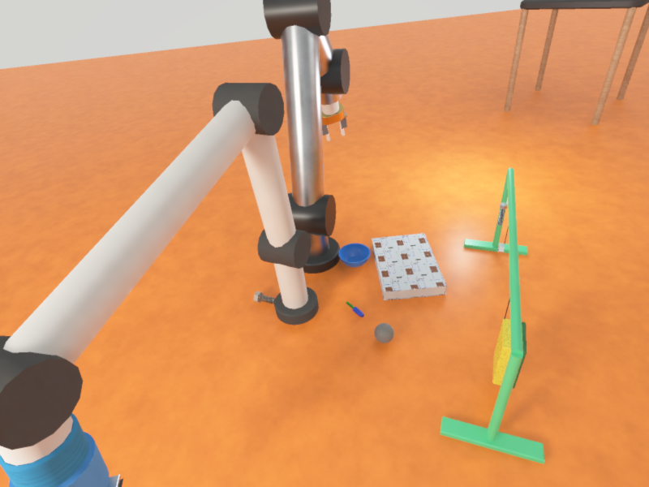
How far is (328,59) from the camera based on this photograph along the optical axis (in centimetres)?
92.7

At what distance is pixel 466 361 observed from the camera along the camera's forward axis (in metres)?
0.78

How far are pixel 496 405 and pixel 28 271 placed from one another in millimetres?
1336

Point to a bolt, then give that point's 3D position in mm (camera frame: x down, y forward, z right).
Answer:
(261, 297), at (136, 961, -158)

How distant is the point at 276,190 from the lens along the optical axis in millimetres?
703

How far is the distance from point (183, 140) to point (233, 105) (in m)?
1.57

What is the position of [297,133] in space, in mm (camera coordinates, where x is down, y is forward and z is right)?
(-256, 890, -63)

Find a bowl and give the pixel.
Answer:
(354, 254)

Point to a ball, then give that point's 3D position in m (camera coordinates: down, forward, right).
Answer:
(384, 333), at (0.190, 0.807, 0.126)

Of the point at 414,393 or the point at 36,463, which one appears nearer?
the point at 36,463

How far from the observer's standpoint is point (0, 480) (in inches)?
26.69

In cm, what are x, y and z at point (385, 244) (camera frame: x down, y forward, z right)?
(0.3, 106.6, 17.1)

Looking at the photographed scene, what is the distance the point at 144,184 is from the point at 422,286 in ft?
4.14

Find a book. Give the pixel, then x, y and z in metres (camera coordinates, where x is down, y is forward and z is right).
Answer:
(407, 267), at (0.061, 0.981, 0.214)

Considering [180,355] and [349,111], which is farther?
[349,111]

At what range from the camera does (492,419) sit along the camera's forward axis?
606 mm

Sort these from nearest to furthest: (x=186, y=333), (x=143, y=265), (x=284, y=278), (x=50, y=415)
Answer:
(x=50, y=415)
(x=143, y=265)
(x=284, y=278)
(x=186, y=333)

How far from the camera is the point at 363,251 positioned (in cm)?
107.1

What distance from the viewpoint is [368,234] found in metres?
1.16

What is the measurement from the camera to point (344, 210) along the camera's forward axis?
1.29 metres

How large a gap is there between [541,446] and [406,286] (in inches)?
16.05
